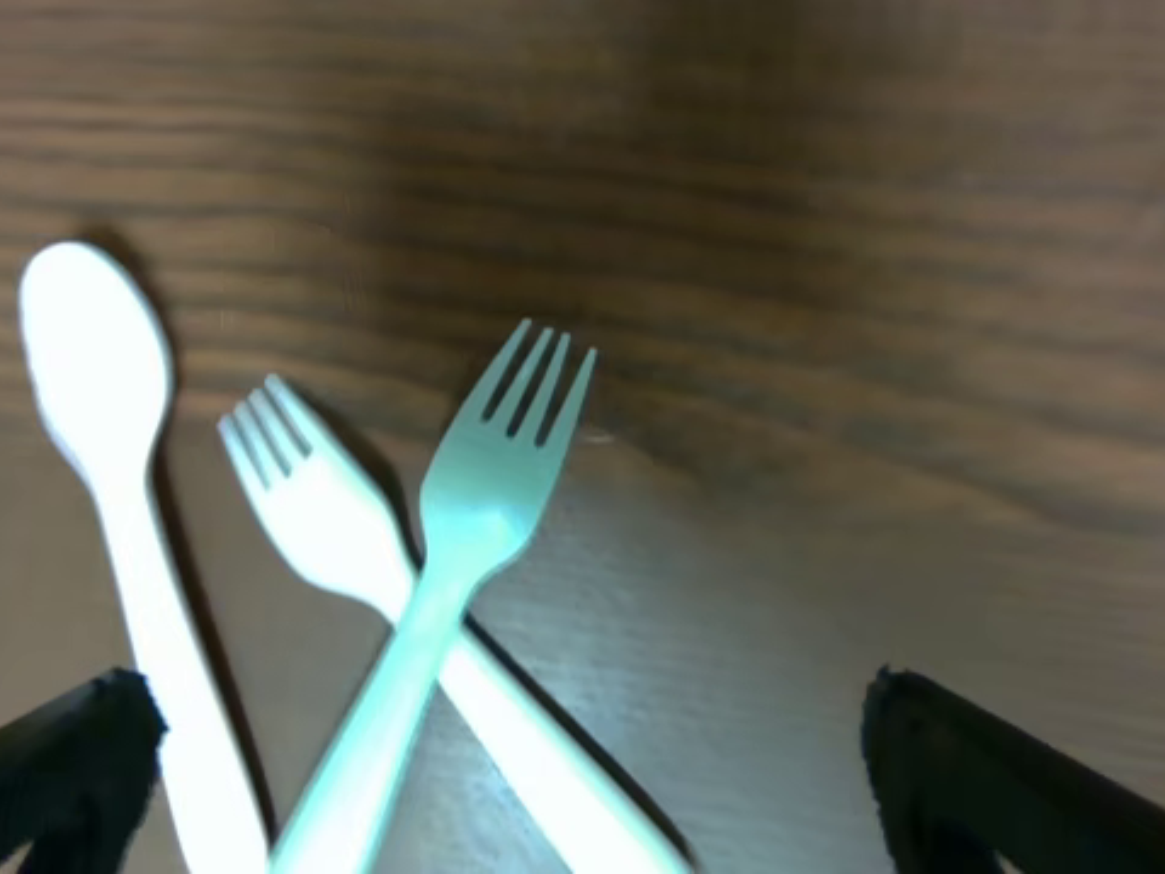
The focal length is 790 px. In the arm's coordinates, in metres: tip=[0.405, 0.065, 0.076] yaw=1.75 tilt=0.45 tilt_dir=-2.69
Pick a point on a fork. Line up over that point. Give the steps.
Fork: pixel (321, 508)
Going straight down, the gripper lands at: (547, 575)
Gap right in the picture ≈ -0.052 m
Gap up in the picture ≈ 0.015 m
Picture right, in the arm's axes = (cos(yaw), sin(yaw)) = (cos(1.75), sin(1.75)) = (-0.178, 0.984)
Picture up, in the arm's axes = (-sin(yaw), cos(yaw)) = (-0.984, -0.178)
Move = gap right * picture right + gap up * picture up = -0.052 * (-0.178, 0.984) + 0.015 * (-0.984, -0.178) = (-0.006, -0.054) m
Target = tip + move = (0.405, 0.065) + (-0.006, -0.054) = (0.399, 0.011) m
Length of the move = sqrt((-0.006)^2 + (-0.054)^2) = 0.054 m
Lined up before the move (within 0.02 m)? 0.054 >= 0.02, so no
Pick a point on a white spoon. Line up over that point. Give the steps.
White spoon: pixel (95, 348)
Going straight down, the gripper lands at: (547, 575)
Gap right in the picture ≈ -0.109 m
Gap up in the picture ≈ 0.052 m
Picture right, in the arm's axes = (cos(yaw), sin(yaw)) = (cos(1.75), sin(1.75)) = (-0.178, 0.984)
Picture up, in the arm's axes = (-sin(yaw), cos(yaw)) = (-0.984, -0.178)
Move = gap right * picture right + gap up * picture up = -0.109 * (-0.178, 0.984) + 0.052 * (-0.984, -0.178) = (-0.032, -0.117) m
Target = tip + move = (0.405, 0.065) + (-0.032, -0.117) = (0.373, -0.052) m
Length of the move = sqrt((-0.032)^2 + (-0.117)^2) = 0.121 m
Lined up before the move (within 0.02 m)? 0.121 >= 0.02, so no
